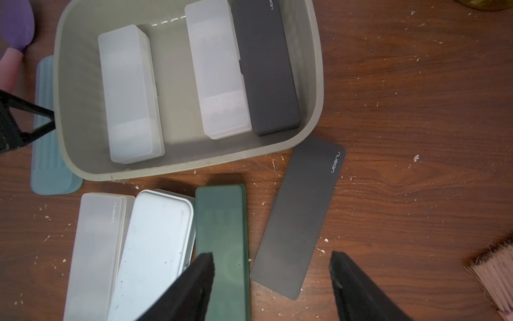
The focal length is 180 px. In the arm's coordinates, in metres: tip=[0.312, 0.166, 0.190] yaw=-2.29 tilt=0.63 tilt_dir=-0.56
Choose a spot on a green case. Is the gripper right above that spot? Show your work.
Green case: at (221, 220)
Where the gripper would land: (276, 221)
Gap right in the picture ~ -0.074 m
Gap up in the picture ~ 0.000 m
Picture right, in the arm's axes = (cos(yaw), sin(yaw)) = (cos(-2.29), sin(-2.29)) = (-0.659, -0.752)
Picture up, in the arm's axes = (-sin(yaw), cos(yaw)) = (0.752, -0.659)
Move = gap right * picture right + gap up * picture up = -0.074 * (-0.659, -0.752) + 0.000 * (0.752, -0.659) = (0.049, 0.056) m
Target = tip + move = (0.312, 0.166) + (0.049, 0.056) = (0.361, 0.222) m
Distance to move = sqrt(0.049**2 + 0.056**2) = 0.074 m
Lined up (within 0.02 m)? 0.074 >= 0.02, so no
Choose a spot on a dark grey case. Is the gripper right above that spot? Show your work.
Dark grey case: at (312, 173)
Where the gripper would land: (276, 221)
Gap right in the picture ~ 0.049 m
Gap up in the picture ~ 0.061 m
Picture right, in the arm's axes = (cos(yaw), sin(yaw)) = (cos(-2.29), sin(-2.29)) = (-0.659, -0.752)
Picture up, in the arm's axes = (-sin(yaw), cos(yaw)) = (0.752, -0.659)
Move = gap right * picture right + gap up * picture up = 0.049 * (-0.659, -0.752) + 0.061 * (0.752, -0.659) = (0.014, -0.077) m
Target = tip + move = (0.312, 0.166) + (0.014, -0.077) = (0.326, 0.089) m
Distance to move = sqrt(0.014**2 + (-0.077)**2) = 0.078 m
Lined up (within 0.02 m)? 0.078 >= 0.02, so no
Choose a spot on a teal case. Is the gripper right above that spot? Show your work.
Teal case: at (52, 178)
Where the gripper would land: (276, 221)
Gap right in the picture ~ -0.369 m
Gap up in the picture ~ 0.051 m
Picture right, in the arm's axes = (cos(yaw), sin(yaw)) = (cos(-2.29), sin(-2.29)) = (-0.659, -0.752)
Picture up, in the arm's axes = (-sin(yaw), cos(yaw)) = (0.752, -0.659)
Move = gap right * picture right + gap up * picture up = -0.369 * (-0.659, -0.752) + 0.051 * (0.752, -0.659) = (0.282, 0.244) m
Target = tip + move = (0.312, 0.166) + (0.282, 0.244) = (0.594, 0.410) m
Distance to move = sqrt(0.282**2 + 0.244**2) = 0.373 m
Lined up (within 0.02 m)? 0.373 >= 0.02, so no
